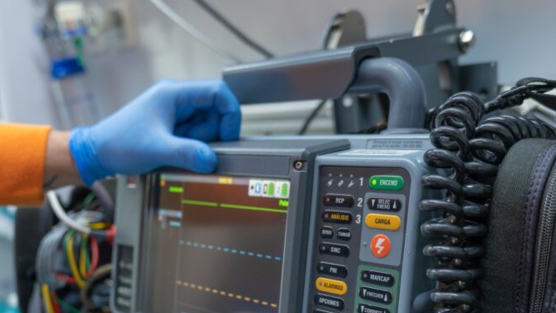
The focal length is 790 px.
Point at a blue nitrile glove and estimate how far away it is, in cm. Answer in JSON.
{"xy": [159, 132], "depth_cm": 67.8}
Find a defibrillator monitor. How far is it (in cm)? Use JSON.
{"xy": [225, 254], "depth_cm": 60.1}
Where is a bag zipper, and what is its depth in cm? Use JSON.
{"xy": [538, 291], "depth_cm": 46.5}
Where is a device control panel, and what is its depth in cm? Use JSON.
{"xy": [365, 292], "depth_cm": 50.7}
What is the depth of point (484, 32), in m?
0.732
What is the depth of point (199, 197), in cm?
62.4
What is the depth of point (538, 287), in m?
0.464
